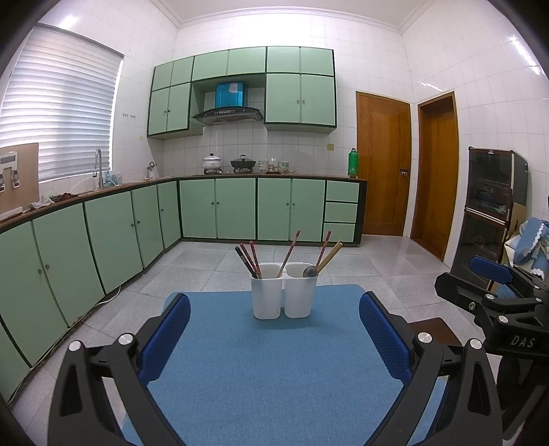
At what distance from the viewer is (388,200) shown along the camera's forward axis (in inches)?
103.72

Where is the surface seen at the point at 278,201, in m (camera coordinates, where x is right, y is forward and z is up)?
(0.046, 2.212, 0.335)

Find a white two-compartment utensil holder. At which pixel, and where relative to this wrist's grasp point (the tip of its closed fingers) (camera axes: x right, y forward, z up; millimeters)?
(267, 298), offset (-15, 321, -109)

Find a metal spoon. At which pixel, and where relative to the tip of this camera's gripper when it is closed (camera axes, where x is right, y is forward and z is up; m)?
[310,271], offset (0.078, 0.317, -0.049)

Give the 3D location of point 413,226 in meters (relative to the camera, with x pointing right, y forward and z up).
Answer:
(2.008, 2.551, 0.091)

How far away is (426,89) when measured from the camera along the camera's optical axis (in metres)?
1.767

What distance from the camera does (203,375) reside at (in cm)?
30.5

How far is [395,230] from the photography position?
275.8cm

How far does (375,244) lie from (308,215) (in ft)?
3.179

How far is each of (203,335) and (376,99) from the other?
3140 mm

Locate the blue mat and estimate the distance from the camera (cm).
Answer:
(274, 370), 33.1 cm

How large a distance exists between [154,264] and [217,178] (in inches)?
43.98

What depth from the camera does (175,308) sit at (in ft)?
0.315

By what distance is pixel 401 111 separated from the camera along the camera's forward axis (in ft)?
7.253

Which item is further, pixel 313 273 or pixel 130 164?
pixel 130 164

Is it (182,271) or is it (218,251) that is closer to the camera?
(182,271)

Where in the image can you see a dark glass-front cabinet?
(491,209)

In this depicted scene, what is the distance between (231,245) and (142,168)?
1517 millimetres

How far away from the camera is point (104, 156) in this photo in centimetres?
151.4

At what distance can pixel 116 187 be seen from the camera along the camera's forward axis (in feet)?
4.054
